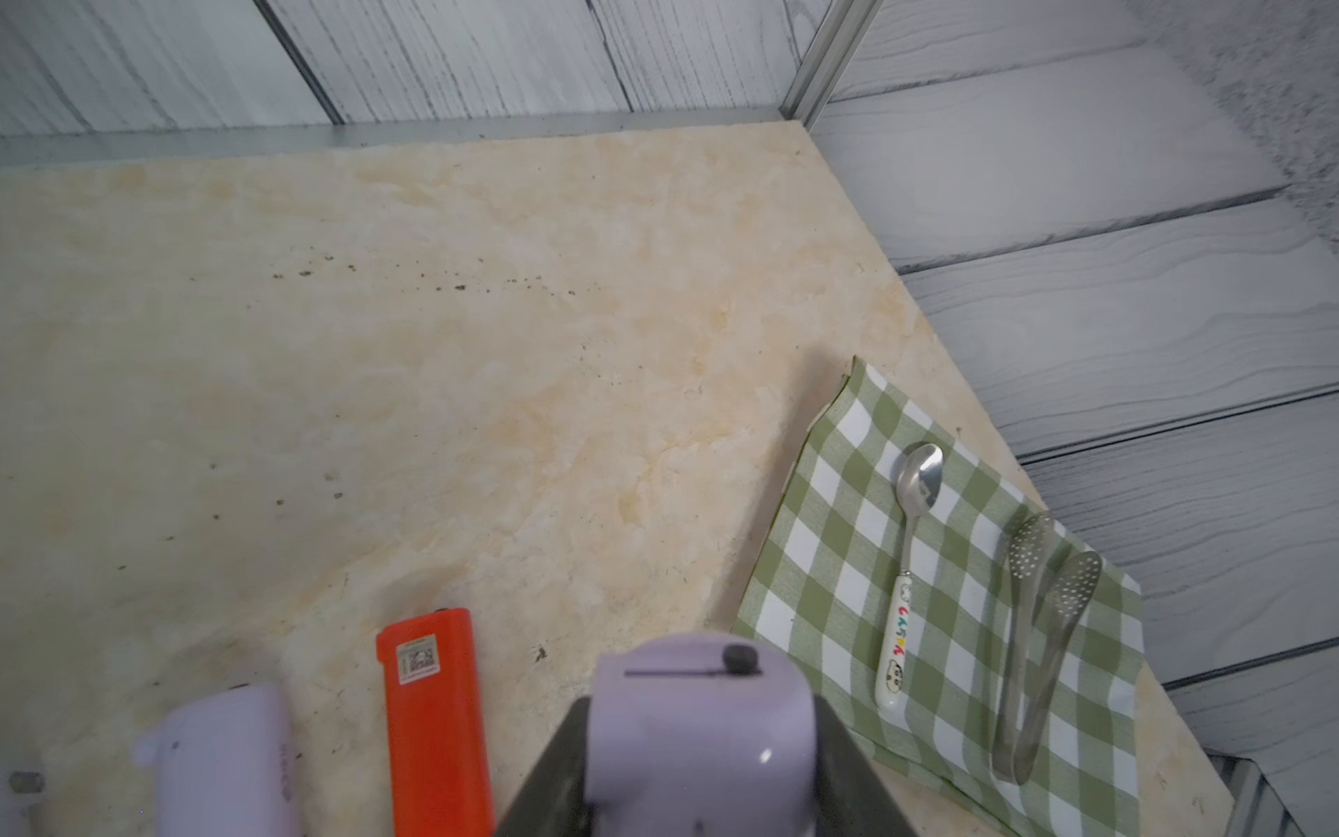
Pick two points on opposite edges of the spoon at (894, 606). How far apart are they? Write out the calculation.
Real span ≈ 16.7 cm
Edge pixels: (876, 703), (925, 444)
Span in pixels = √((925 - 876)² + (703 - 444)²) = 264 px
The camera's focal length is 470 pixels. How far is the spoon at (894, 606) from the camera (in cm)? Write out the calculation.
Distance from the camera = focal length × real span / span in pixels = 470 × 16.7 / 264 = 29.7 cm
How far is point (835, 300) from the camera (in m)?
0.413
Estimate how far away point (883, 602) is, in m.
0.305
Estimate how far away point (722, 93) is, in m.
0.425
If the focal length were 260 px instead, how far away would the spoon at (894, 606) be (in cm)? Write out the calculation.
Distance from the camera = focal length × real span / span in pixels = 260 × 16.7 / 264 = 16.4 cm
